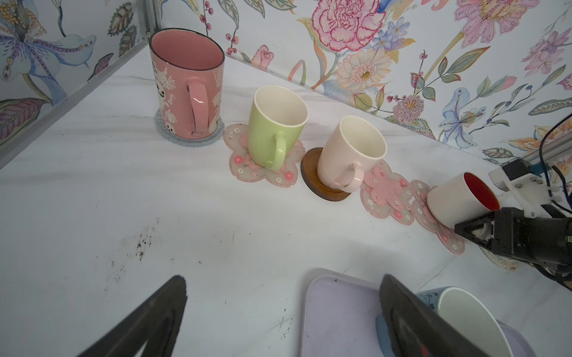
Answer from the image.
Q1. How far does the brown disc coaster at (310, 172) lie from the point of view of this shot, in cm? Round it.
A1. approx. 37 centimetres

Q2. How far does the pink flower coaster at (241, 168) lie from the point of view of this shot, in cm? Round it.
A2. approx. 33 centimetres

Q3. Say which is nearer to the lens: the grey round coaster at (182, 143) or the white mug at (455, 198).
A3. the grey round coaster

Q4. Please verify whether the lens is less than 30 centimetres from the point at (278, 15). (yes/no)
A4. no

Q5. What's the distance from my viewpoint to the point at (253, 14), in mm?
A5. approx. 475 millimetres

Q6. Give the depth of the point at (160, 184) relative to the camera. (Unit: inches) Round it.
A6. approx. 11 inches

